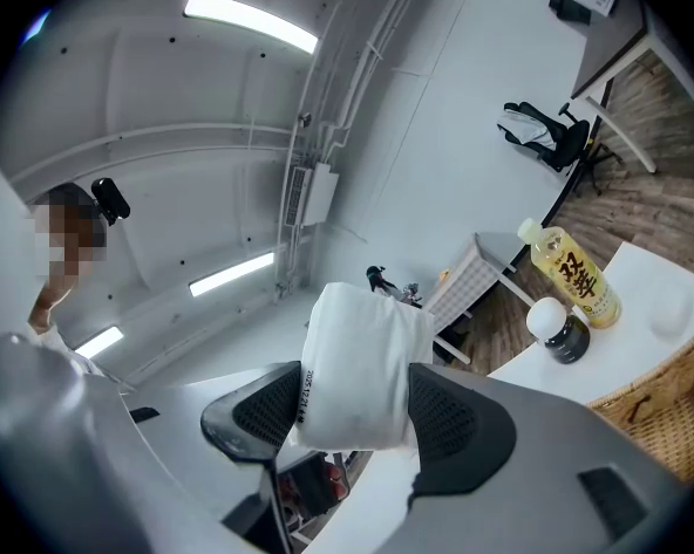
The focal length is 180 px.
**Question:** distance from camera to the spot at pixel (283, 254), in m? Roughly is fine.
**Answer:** I'd estimate 3.08 metres.

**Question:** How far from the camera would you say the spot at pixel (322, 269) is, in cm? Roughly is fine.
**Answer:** Estimated at 364 centimetres.

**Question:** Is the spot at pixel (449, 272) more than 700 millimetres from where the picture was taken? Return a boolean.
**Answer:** true

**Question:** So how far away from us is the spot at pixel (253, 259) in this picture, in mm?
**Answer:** 2182 millimetres from the camera.

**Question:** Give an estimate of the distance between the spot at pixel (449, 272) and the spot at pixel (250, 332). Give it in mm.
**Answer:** It comes to 3199 millimetres.

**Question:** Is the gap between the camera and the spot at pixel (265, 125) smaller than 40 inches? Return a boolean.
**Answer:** false

